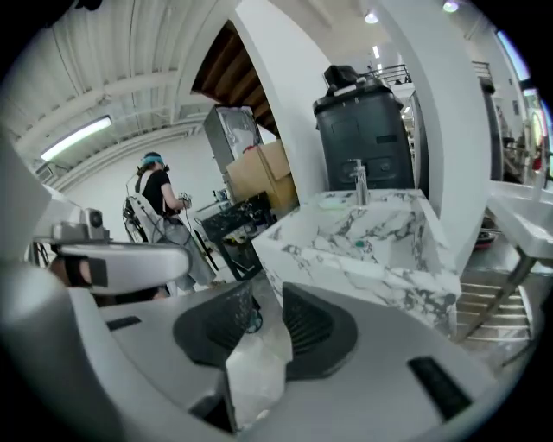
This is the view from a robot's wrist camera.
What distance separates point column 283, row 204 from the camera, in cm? 99.5
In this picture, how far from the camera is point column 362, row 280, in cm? 16.7
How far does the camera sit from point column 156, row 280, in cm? 7.7
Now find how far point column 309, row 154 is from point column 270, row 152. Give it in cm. 33.5
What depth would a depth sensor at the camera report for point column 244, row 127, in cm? 148.0
